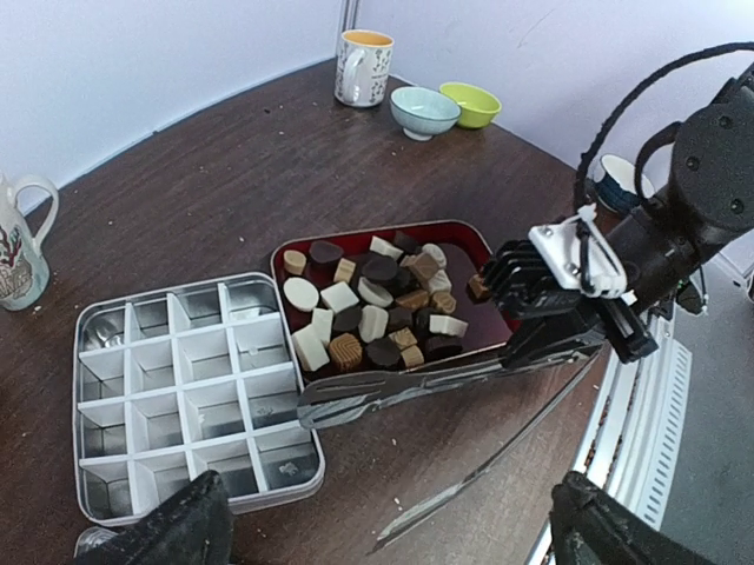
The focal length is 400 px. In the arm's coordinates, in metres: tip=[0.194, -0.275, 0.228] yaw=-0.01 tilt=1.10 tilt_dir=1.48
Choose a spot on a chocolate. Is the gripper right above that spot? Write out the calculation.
Chocolate: pixel (383, 353)
Spot straight below the gripper: (346, 539)
Offset right in the picture ≈ 0.022 m
Offset up in the picture ≈ 0.156 m
Picture right, in the arm's axes = (cos(yaw), sin(yaw)) = (cos(-0.01), sin(-0.01)) = (1.000, -0.010)
Picture up, in the arm's axes = (-sin(yaw), cos(yaw)) = (0.010, 1.000)
Move = offset right × picture right + offset up × picture up = 0.022 × (1.000, -0.010) + 0.156 × (0.010, 1.000) = (0.024, 0.156) m
New position = tip + move = (0.194, -0.275) + (0.024, 0.156) = (0.218, -0.119) m
Length of the move = √(0.024² + 0.156²) = 0.158 m
Lined up (within 0.02 m)? 0.158 ≥ 0.02, so no
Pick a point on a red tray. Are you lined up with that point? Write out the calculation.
Red tray: pixel (464, 246)
Spot straight below the gripper: (346, 539)
Offset right in the picture ≈ 0.120 m
Offset up in the picture ≈ 0.318 m
Picture right, in the arm's axes = (cos(yaw), sin(yaw)) = (cos(-0.01), sin(-0.01)) = (1.000, -0.010)
Picture up, in the arm's axes = (-sin(yaw), cos(yaw)) = (0.010, 1.000)
Move = offset right × picture right + offset up × picture up = 0.120 × (1.000, -0.010) + 0.318 × (0.010, 1.000) = (0.123, 0.317) m
New position = tip + move = (0.194, -0.275) + (0.123, 0.317) = (0.317, 0.042) m
Length of the move = √(0.123² + 0.317²) = 0.340 m
Lined up (within 0.02 m)? 0.340 ≥ 0.02, so no
